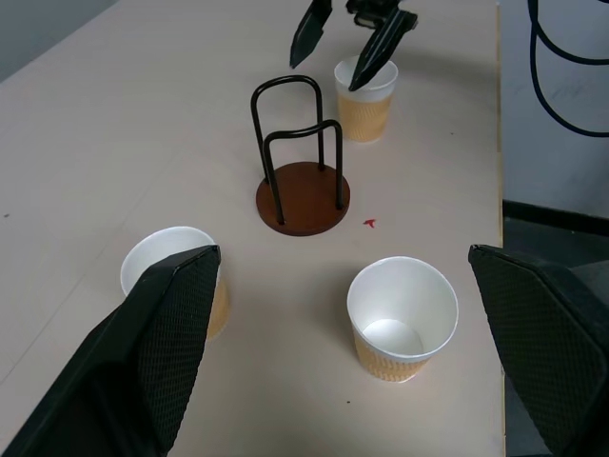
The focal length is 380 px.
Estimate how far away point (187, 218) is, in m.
0.411
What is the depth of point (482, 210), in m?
0.384
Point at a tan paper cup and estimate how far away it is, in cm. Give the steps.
Position in the image: (364, 107)
Edges: (338, 96), (389, 103)
Apparent span = sqrt((389 - 338)^2 + (103 - 96)^2) = 51 px
Real span: about 5.8 cm
Depth = focal length * real span / apparent span = 380 * 5.8 / 51 = 43.2 cm
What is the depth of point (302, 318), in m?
0.331
